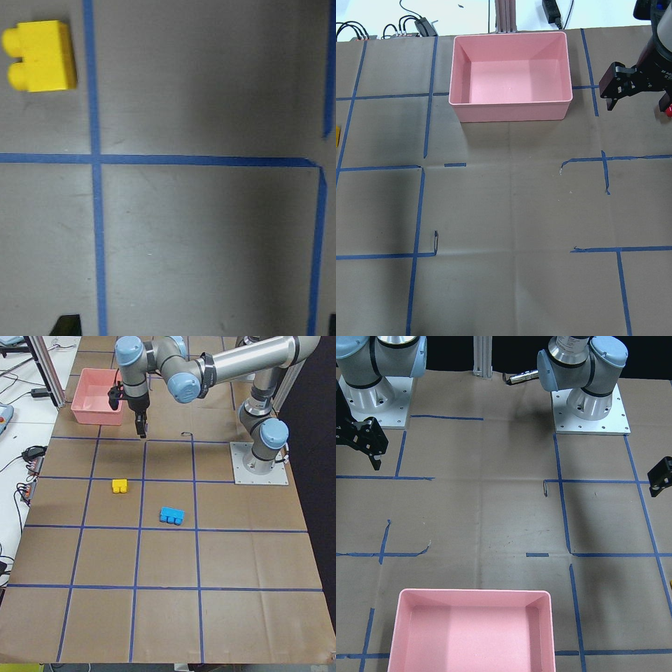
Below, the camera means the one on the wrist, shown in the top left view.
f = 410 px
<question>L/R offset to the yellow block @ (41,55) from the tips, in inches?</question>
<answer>5.4in left</answer>
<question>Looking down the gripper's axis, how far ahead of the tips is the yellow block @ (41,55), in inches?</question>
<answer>about 9.0in</answer>
